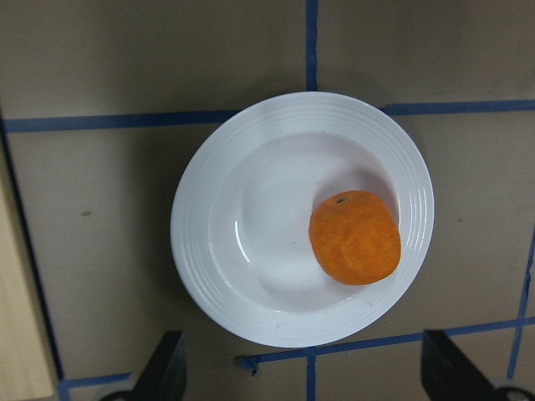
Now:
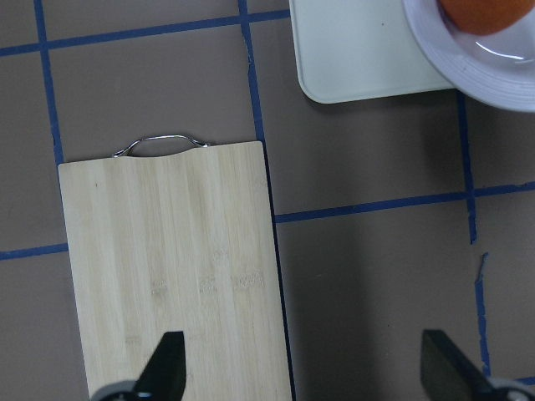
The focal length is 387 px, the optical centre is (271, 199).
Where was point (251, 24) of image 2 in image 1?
out of view
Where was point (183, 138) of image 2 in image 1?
out of view
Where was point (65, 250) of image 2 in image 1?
out of view
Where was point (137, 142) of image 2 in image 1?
out of view
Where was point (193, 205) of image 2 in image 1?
out of view
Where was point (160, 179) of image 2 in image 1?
out of view
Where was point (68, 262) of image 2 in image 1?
out of view
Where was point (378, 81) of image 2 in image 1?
out of view
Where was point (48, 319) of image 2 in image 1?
out of view
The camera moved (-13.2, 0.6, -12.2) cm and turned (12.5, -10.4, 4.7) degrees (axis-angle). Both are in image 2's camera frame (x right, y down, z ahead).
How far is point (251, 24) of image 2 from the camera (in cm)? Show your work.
Same point in image 1: out of view, so can't triangulate
Estimated depth ≈ 45.5 cm
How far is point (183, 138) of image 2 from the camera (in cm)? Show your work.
Same point in image 1: out of view, so can't triangulate
Estimated depth ≈ 45.9 cm
